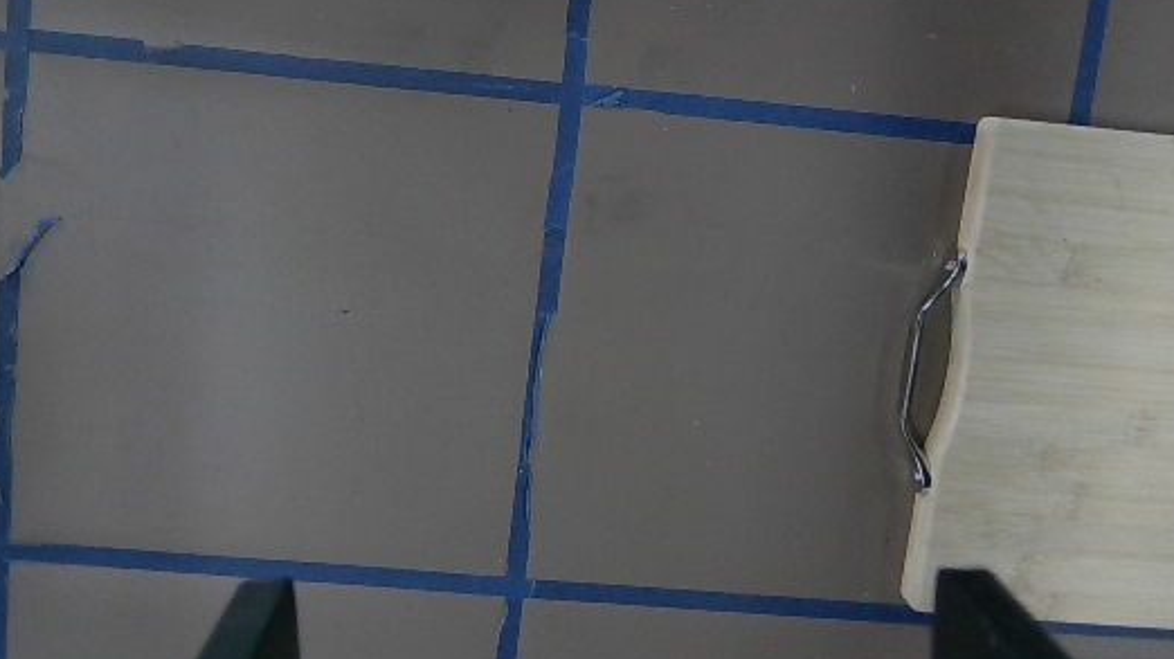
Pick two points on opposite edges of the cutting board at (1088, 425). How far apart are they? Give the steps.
Physical size ≈ 23.4 cm
Opposite edges: (1072, 619), (1114, 130)
Apparent size = √((1114 - 1072)² + (619 - 130)²) = 491 px
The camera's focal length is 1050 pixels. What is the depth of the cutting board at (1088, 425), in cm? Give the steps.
Depth = focal length × physical size / apparent size = 1050 × 23.4 / 491 = 50.0 cm
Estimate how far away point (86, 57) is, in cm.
45.6
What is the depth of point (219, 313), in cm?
47.4
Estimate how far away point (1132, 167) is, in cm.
47.1
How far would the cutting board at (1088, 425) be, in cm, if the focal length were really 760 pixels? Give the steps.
Depth = focal length × physical size / apparent size = 760 × 23.4 / 491 = 36.2 cm
